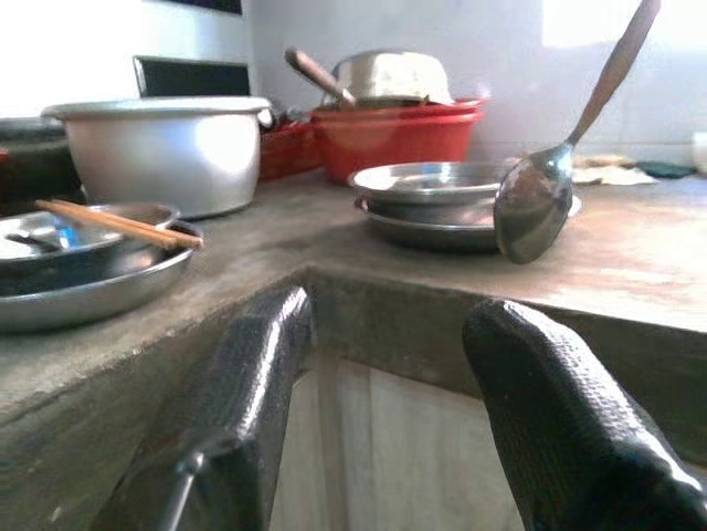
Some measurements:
Prompt: How far does the point at x=99, y=394 lie from the point of view of this shot, in inches? Roughly is fine.
Response: 8

Prompt: Which is more close to camera, the point at x=172, y=59 or the point at x=383, y=52?
Response: point at x=383, y=52

Prompt: Give an estimate of the distance between the point at x=99, y=394 and the point at x=361, y=194. I need it in inches. Roughly is fine.
Response: 9

Prompt: Looking at this photo, what's the depth of the point at x=361, y=194, in inches? Roughly is fine.
Response: 15

Prompt: Judge whether the point at x=599, y=152 lies more than 10 in away from the camera. Write 1 for yes and 0 for no.
Response: 1

Prompt: If I'm looking through this camera, how far away is the point at x=109, y=233, in inches? Roughly is fine.
Response: 11

Prompt: How far away does the point at x=335, y=84 sit from the point where this was shot, in inches? Roughly is fine.
Response: 20

